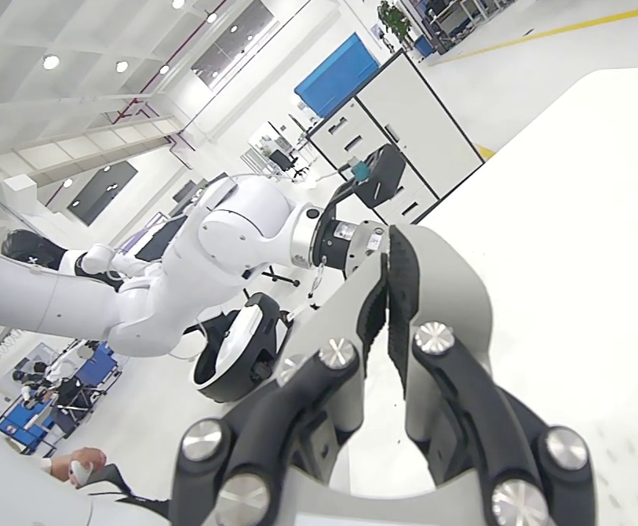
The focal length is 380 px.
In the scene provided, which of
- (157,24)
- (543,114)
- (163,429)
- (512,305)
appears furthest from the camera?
(157,24)

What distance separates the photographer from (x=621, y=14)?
233.9cm

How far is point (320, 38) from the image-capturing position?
579.8 cm

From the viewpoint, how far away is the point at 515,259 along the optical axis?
1.321 feet

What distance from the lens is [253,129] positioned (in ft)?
19.864

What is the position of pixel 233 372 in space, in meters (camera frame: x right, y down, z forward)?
(-0.487, 0.644, 2.282)

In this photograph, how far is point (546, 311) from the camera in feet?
1.054

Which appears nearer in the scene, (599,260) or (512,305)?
(599,260)

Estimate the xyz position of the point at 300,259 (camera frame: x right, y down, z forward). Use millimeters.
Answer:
(-18, -4, 435)

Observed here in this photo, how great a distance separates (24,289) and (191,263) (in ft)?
0.743

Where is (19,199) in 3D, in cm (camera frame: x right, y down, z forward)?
(-347.5, -73.9, 457.0)

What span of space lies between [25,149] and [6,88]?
3.490 ft

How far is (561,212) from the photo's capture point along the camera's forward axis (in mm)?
392

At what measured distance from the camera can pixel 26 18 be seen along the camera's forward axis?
3.570m

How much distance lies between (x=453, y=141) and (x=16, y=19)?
13.697ft

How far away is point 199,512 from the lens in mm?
66

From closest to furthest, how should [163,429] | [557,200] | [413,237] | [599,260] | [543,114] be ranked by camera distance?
[413,237]
[599,260]
[557,200]
[543,114]
[163,429]

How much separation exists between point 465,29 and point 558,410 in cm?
649.8

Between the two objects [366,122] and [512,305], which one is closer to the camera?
[512,305]

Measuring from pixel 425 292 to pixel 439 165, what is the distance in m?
2.340

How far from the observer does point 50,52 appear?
13.746 feet

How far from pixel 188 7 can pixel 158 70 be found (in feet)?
3.538

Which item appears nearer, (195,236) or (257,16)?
(195,236)
